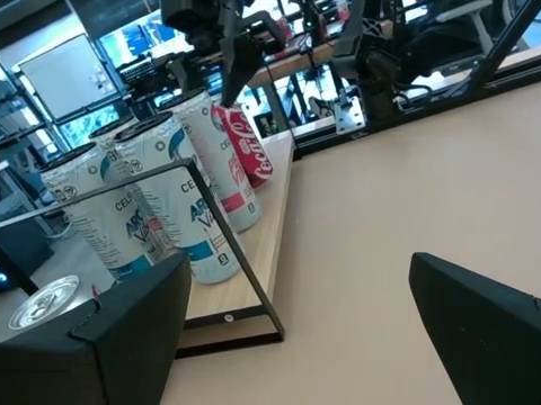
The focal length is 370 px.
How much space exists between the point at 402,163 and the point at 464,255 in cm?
22.5

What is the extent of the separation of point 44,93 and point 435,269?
2920 mm

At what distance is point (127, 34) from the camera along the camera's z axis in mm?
2471

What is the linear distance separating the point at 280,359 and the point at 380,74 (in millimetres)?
478

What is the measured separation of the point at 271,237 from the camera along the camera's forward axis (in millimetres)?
391

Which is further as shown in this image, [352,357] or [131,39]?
[131,39]

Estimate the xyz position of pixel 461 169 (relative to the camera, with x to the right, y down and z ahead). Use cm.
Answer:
(23.7, -4.1, 45.3)

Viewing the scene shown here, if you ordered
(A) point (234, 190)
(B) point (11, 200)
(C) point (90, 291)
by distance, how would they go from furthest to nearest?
1. (B) point (11, 200)
2. (A) point (234, 190)
3. (C) point (90, 291)

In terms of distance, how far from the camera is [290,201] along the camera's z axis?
1.854 feet

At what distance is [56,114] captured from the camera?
2496mm

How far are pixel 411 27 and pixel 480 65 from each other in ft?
0.42

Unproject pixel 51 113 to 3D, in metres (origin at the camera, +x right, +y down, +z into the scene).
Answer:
(-1.511, -0.617, 2.486)

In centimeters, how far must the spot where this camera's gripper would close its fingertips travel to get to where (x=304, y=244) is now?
34.1

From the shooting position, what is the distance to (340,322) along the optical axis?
32.0 cm

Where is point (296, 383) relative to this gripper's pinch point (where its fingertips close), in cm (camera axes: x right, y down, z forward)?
(1.2, 12.2, 17.5)

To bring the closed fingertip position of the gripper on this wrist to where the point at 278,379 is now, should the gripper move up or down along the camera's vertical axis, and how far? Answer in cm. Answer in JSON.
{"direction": "down", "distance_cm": 12.4}

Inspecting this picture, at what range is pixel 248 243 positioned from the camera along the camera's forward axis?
0.40 metres

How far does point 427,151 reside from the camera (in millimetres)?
533

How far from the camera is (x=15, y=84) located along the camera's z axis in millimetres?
2363

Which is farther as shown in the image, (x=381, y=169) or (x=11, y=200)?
(x=11, y=200)

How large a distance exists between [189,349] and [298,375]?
0.12m

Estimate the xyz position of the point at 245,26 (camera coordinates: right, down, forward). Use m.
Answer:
(-0.035, -0.242, 0.501)

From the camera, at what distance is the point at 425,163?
0.50 meters

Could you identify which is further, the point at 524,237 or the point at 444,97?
the point at 444,97

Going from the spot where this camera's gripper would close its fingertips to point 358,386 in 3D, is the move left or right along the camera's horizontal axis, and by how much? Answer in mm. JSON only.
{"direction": "right", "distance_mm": 55}

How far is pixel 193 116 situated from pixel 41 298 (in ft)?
0.67

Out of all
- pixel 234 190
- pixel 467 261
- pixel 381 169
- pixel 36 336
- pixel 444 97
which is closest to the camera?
pixel 36 336
